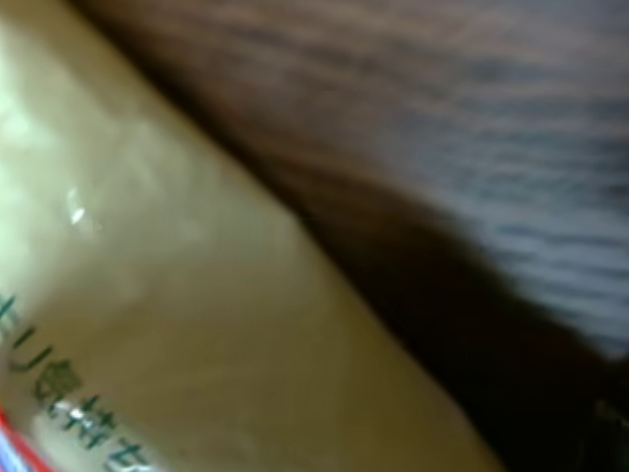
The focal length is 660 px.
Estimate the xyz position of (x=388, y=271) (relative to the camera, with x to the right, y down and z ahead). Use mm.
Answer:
(11, 5, 105)

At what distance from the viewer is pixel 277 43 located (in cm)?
9.2

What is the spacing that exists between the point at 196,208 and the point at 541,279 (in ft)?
0.16

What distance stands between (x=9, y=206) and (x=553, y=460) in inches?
3.64

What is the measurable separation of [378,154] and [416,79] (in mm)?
13

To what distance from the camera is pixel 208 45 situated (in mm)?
98

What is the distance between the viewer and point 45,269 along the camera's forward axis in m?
0.09

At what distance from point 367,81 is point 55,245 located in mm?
48

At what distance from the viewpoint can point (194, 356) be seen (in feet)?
0.28

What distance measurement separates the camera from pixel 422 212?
9.6 centimetres

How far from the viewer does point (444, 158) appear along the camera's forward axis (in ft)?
0.29

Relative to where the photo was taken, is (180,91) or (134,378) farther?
(180,91)

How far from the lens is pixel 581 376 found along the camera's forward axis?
9.8cm

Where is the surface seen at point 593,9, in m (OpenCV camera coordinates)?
(0.031, -0.025, 0.072)

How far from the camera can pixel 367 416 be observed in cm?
8.5

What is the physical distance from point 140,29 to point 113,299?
45 mm

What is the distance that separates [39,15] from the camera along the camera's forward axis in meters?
0.09

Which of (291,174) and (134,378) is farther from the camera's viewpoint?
(291,174)

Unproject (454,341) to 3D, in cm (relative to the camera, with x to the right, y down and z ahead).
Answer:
(2.2, 1.6, 10.6)

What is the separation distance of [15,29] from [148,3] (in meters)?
0.02
